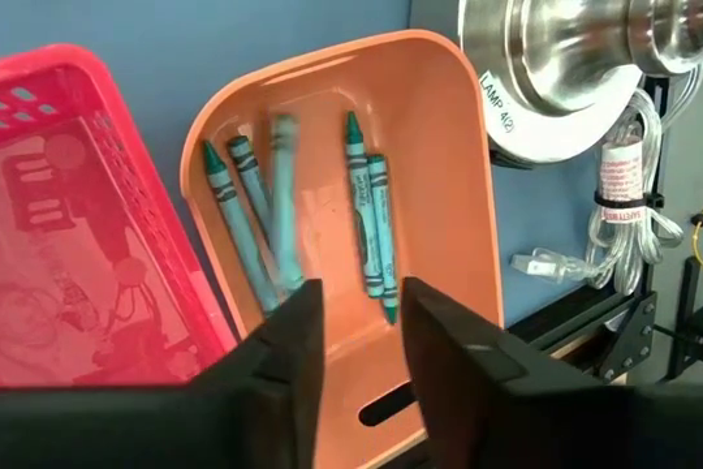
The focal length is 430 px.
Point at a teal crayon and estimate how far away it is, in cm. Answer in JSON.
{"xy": [354, 149], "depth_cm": 18.8}
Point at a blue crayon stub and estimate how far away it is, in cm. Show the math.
Position in the image: (238, 145)
Opposite edges: (235, 137), (270, 224)
Size in the image = sqrt((270 - 235)**2 + (224 - 137)**2) = 94 px
Physical size ~ 3.9 cm
Depth = focal length * physical size / size in the image = 430 * 3.9 / 94 = 17.8 cm
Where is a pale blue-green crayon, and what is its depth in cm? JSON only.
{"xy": [221, 184], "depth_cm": 16.8}
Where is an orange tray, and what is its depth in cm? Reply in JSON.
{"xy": [395, 77], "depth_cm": 16.2}
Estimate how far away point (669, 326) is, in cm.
210.8
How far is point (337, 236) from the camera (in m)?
0.203
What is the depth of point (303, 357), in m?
0.070
